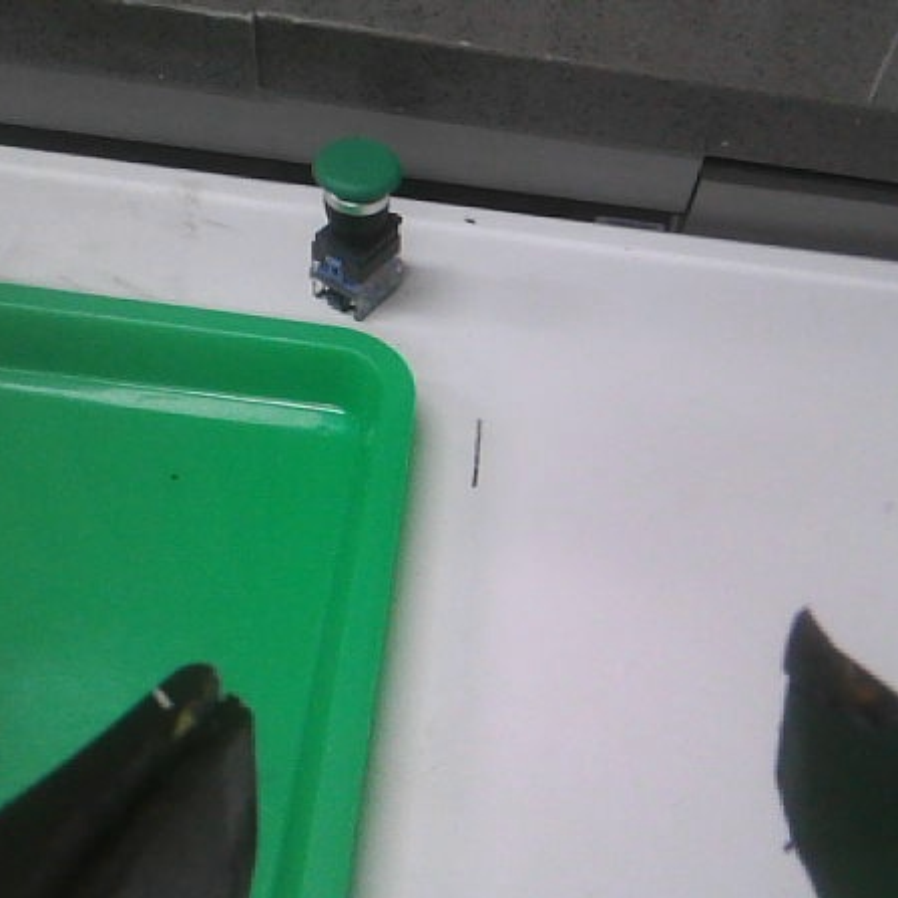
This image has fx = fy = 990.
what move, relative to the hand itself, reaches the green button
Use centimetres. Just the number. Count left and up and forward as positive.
6.3, 3.8, 34.5
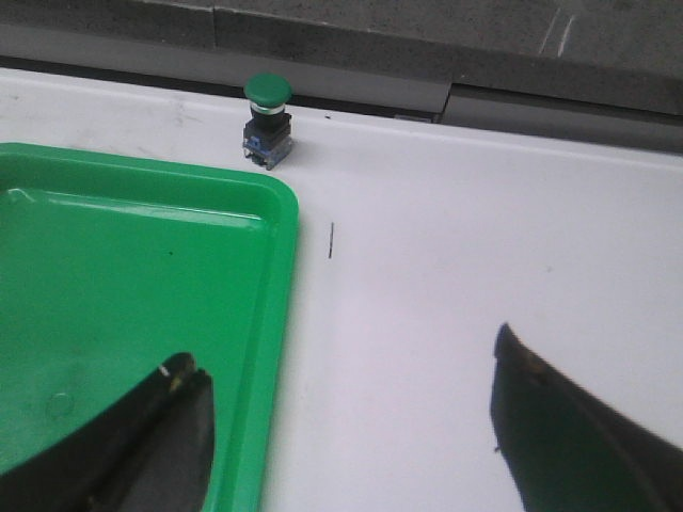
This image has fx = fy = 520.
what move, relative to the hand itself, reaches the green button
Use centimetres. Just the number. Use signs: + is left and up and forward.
6.3, 3.8, 34.5
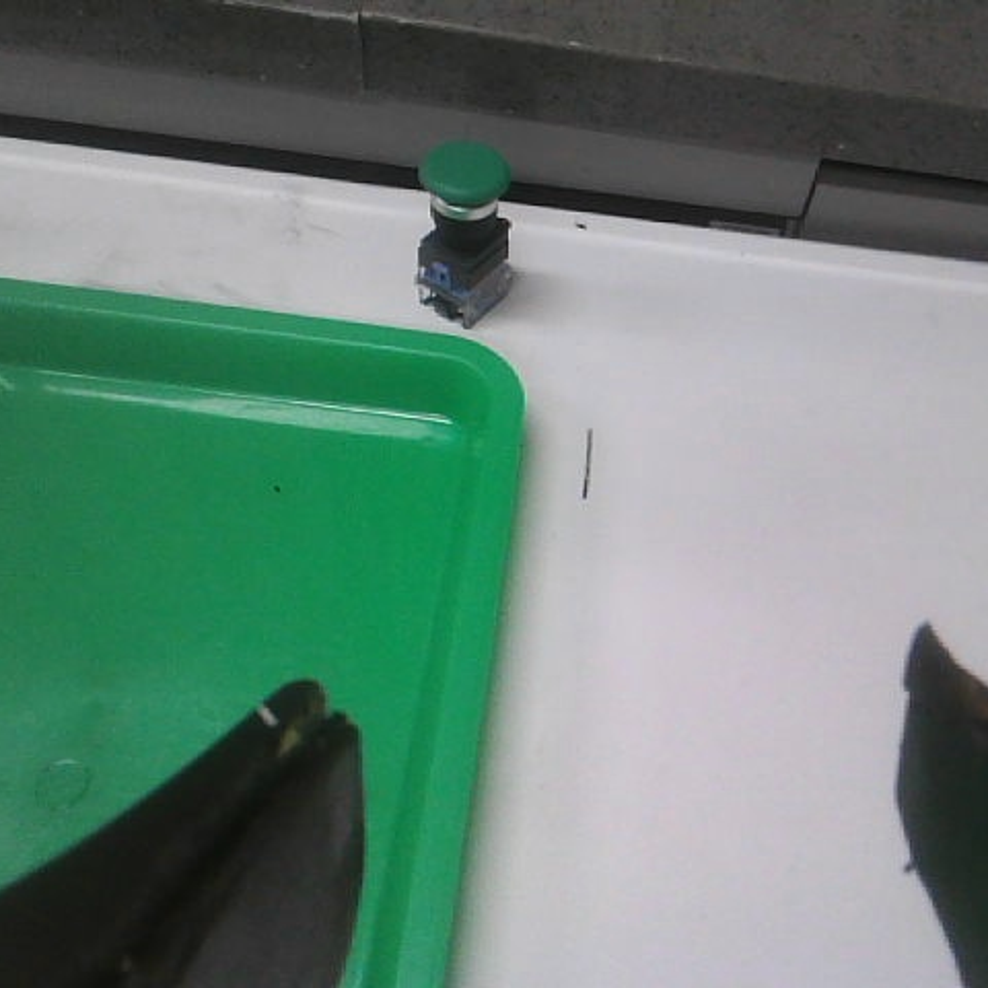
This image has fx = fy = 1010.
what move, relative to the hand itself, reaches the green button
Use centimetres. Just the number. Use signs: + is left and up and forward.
6.3, 3.8, 34.4
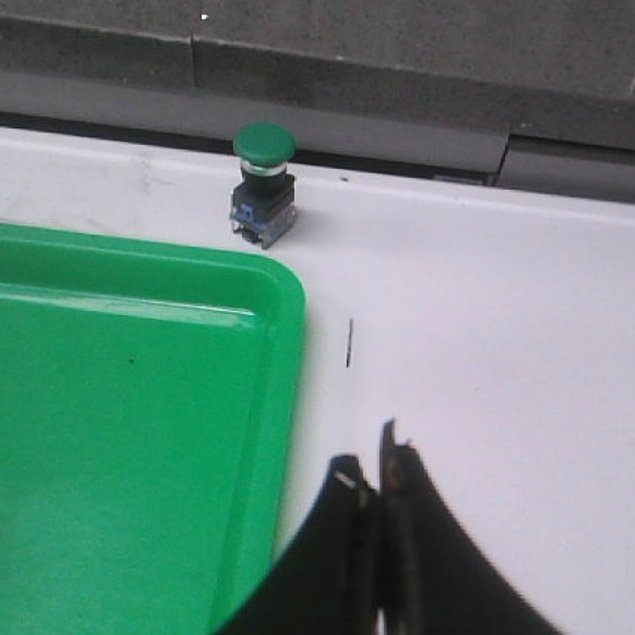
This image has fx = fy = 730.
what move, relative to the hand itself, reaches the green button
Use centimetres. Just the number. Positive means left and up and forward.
6.4, 0.6, 35.6
